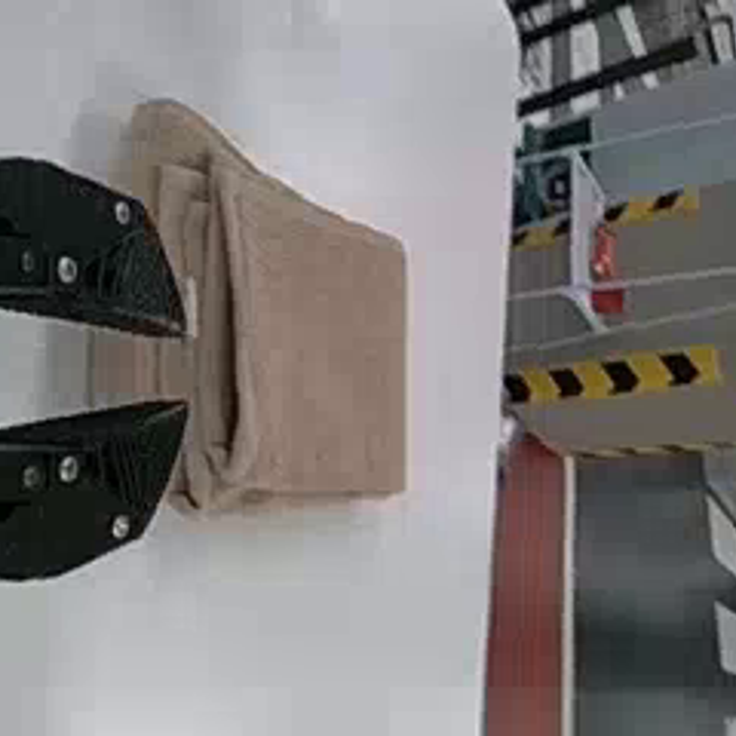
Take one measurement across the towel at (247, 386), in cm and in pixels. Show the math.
Real span: about 17.6 cm
Opposite edges: (245, 508), (251, 168)
Span in the image = sqrt((251 - 245)^2 + (508 - 168)^2) = 340 px
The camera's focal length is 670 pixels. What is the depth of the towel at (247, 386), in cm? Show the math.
Distance from the camera = focal length * real span / span in the image = 670 * 17.6 / 340 = 34.7 cm
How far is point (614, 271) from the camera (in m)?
2.139
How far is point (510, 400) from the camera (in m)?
2.463
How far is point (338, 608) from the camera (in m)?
0.424
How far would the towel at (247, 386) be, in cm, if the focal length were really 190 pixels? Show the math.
Distance from the camera = focal length * real span / span in the image = 190 * 17.6 / 340 = 9.8 cm
